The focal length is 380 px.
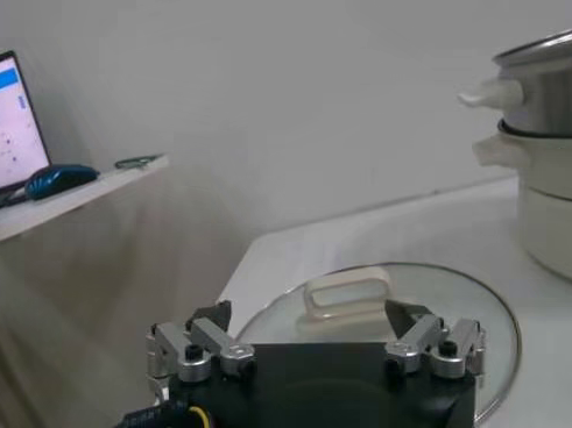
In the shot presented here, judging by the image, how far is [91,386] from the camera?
1.033 meters

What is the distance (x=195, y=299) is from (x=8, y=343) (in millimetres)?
595

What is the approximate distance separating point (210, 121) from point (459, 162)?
46.9cm

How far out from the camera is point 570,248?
0.345 meters

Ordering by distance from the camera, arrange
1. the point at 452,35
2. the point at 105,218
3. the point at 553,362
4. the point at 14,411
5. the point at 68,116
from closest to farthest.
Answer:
the point at 553,362 → the point at 452,35 → the point at 68,116 → the point at 105,218 → the point at 14,411

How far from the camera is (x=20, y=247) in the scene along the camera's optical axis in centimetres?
92.6

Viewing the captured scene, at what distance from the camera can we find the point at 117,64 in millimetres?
739

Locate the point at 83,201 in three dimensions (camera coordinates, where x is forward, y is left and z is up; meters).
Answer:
(0.465, 0.246, 0.015)

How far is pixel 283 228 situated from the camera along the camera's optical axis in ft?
2.579

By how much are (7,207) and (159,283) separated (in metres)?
0.365

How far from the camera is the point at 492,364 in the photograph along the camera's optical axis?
301mm

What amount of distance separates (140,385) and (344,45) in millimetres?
944

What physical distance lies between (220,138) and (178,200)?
0.165 meters

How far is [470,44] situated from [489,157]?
0.330 metres

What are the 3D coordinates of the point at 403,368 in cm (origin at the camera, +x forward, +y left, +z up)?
(15.2, -4.7, -6.2)

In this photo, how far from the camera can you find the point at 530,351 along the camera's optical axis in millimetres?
301

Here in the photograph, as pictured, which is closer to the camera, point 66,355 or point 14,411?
point 66,355

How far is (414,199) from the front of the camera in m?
0.713

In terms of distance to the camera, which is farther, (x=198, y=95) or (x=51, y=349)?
(x=51, y=349)

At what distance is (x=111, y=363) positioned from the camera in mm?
992

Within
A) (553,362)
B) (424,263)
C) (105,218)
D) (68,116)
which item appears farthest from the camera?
(105,218)

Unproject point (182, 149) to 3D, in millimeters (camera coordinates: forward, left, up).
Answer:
(770, 208, 129)

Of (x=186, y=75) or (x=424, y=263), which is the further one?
(x=186, y=75)
